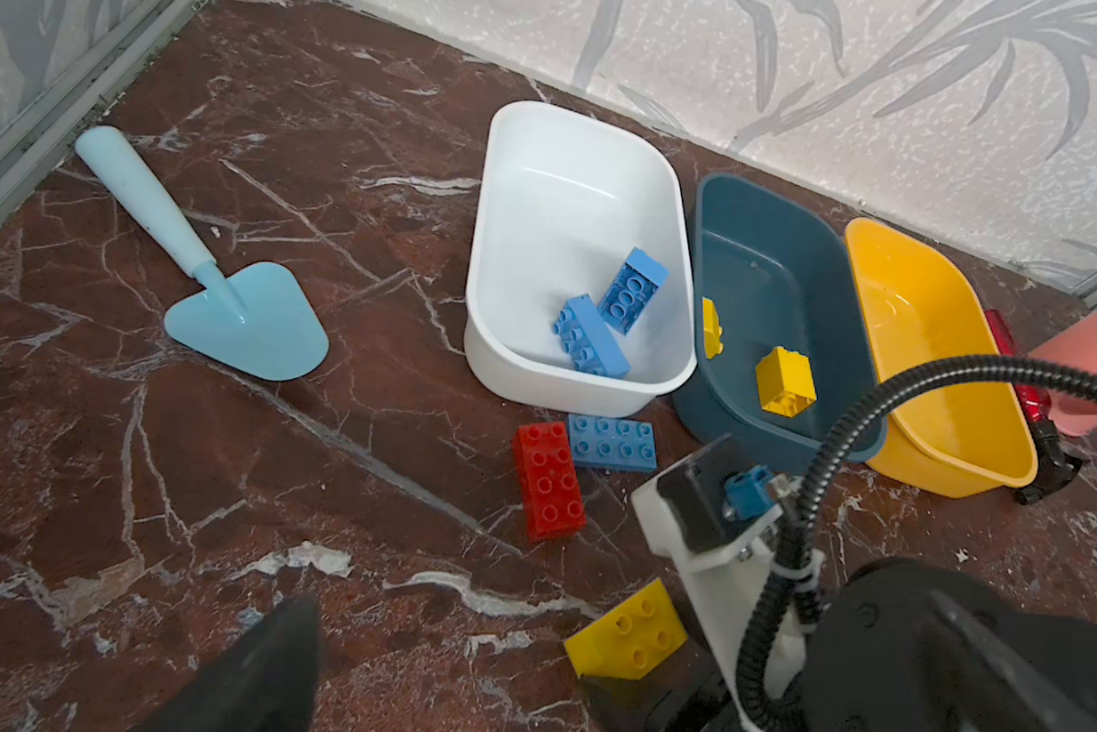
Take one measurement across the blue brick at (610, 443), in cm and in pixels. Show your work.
Real size ≈ 6.1 cm
Endpoints: (570, 440), (654, 447)
Apparent size = sqrt((654 - 570)^2 + (447 - 440)^2) = 84 px
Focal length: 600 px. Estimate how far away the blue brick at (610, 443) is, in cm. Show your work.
Depth = focal length * real size / apparent size = 600 * 6.1 / 84 = 43.6 cm
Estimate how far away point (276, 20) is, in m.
0.53
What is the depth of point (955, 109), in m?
0.70
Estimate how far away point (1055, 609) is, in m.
0.50
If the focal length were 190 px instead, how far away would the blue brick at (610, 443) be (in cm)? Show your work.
Depth = focal length * real size / apparent size = 190 * 6.1 / 84 = 13.8 cm
